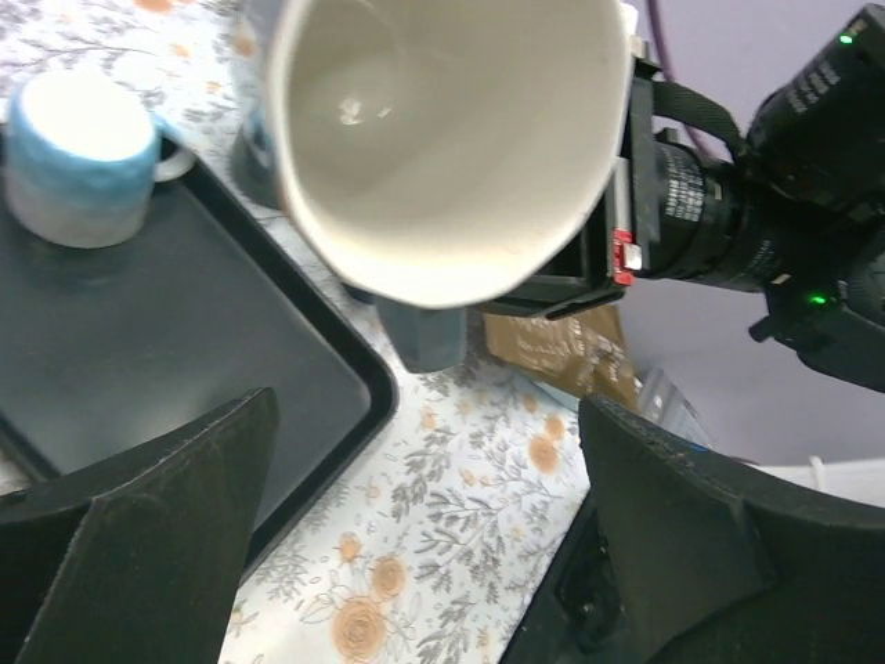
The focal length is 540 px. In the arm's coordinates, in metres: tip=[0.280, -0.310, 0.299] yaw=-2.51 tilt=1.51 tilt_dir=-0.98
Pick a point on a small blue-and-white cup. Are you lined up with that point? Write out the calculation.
Small blue-and-white cup: pixel (75, 159)
Spot straight below the gripper: (180, 576)
Offset right in the image ~ -0.139 m
Offset up in the image ~ 0.201 m
Image right, in the arm's axes = (cos(yaw), sin(yaw)) = (cos(-2.51), sin(-2.51)) = (-0.807, -0.590)
Image up, in the arm's axes = (-sin(yaw), cos(yaw)) = (0.590, -0.807)
Move = offset right * image right + offset up * image up = -0.139 * (-0.807, -0.590) + 0.201 * (0.590, -0.807) = (0.231, -0.080) m
Target = tip + move = (0.280, -0.310) + (0.231, -0.080) = (0.511, -0.390) m
Length of the move = sqrt(0.231**2 + (-0.080)**2) = 0.244 m
Lined up (within 0.02 m)? 0.244 >= 0.02, so no
